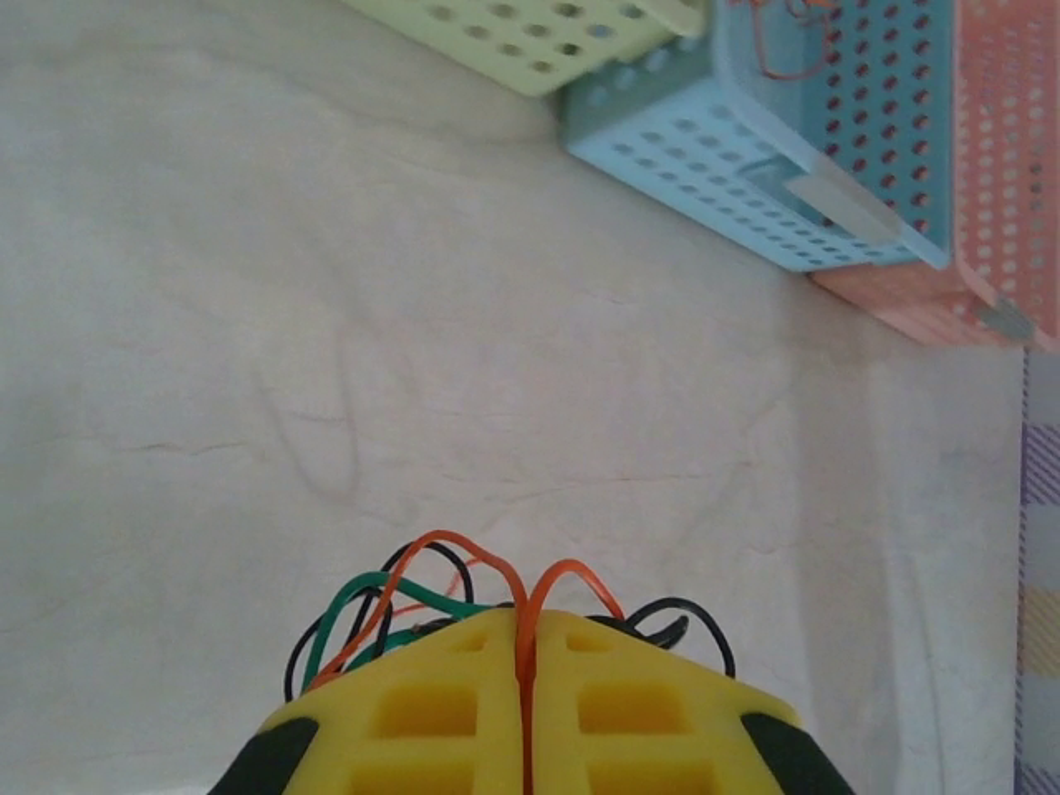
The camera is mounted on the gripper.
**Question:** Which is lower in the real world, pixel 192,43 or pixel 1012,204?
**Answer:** pixel 192,43

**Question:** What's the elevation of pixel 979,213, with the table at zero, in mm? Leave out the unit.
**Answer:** 35

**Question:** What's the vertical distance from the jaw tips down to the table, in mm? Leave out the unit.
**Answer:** 129

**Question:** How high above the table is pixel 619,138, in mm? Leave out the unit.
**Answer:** 31

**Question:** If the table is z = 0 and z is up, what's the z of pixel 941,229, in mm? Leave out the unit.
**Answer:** 80

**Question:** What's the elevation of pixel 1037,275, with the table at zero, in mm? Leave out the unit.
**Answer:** 70

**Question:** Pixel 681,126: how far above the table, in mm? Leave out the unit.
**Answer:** 57

